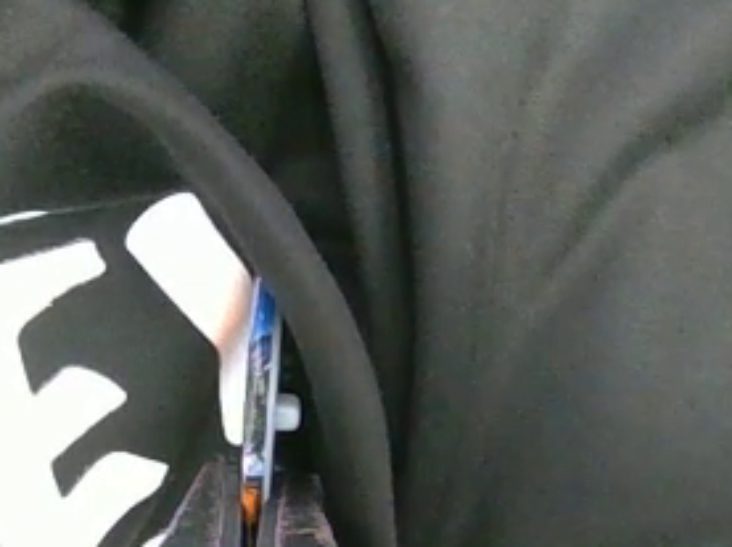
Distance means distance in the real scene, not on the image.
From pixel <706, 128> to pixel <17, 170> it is eleven centimetres.
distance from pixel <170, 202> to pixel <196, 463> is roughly four centimetres
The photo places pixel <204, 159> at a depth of thirteen centimetres.
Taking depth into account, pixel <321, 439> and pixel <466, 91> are five centimetres apart.
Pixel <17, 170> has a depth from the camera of thirteen centimetres.
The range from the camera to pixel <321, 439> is thirteen centimetres.
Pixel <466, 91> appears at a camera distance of fifteen centimetres.
